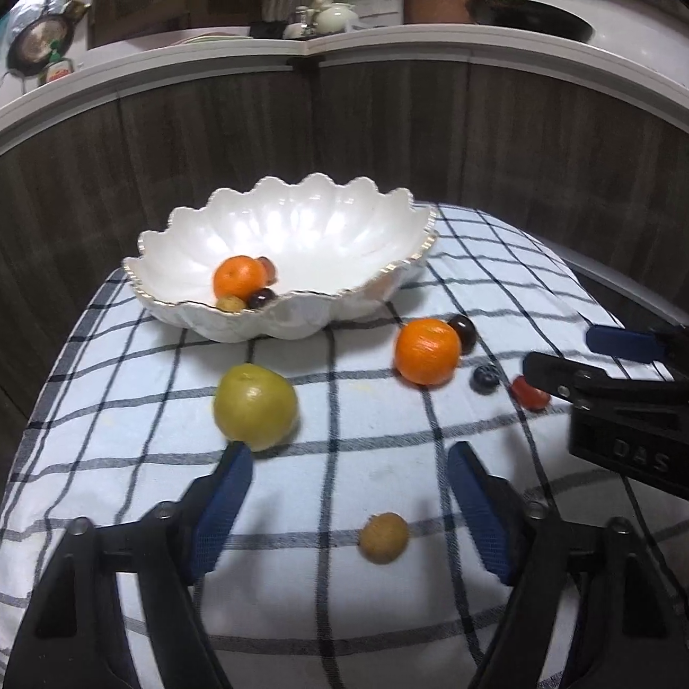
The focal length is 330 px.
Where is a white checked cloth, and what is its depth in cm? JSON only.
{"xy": [295, 611], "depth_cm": 11.3}
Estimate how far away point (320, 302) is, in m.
0.179
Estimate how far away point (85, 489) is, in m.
0.147
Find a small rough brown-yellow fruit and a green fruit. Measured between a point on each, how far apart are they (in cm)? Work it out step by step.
Small rough brown-yellow fruit: at (383, 539), depth: about 12.5 cm
Green fruit: at (254, 405), depth: about 15.5 cm
Difference across the image: about 8.2 cm
Depth difference = 15.5 - 12.5 = 3.0 cm
Total distance = sqrt(difference across the image^2 + depth difference^2) = sqrt(8.2^2 + 3.0^2) = 8.7 cm
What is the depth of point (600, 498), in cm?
13.5
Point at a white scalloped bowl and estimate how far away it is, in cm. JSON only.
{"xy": [342, 247], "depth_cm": 34.3}
